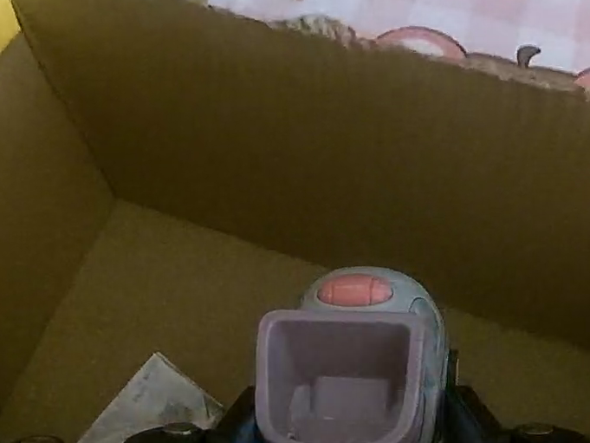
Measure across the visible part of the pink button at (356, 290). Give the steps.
Actual span ≈ 1.6 cm
Endpoints: (319, 290), (392, 290)
Span in pixels = 392 - 319 = 73 px
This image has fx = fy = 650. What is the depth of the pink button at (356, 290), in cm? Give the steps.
Depth = focal length · actual span / span in pixels = 650 · 1.6 / 73 = 14.2 cm
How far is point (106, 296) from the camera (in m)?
0.229
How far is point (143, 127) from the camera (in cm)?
18.9
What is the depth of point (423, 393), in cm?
12.3
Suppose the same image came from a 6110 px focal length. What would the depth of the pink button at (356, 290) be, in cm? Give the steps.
Depth = focal length · actual span / span in pixels = 6110 · 1.6 / 73 = 133.9 cm
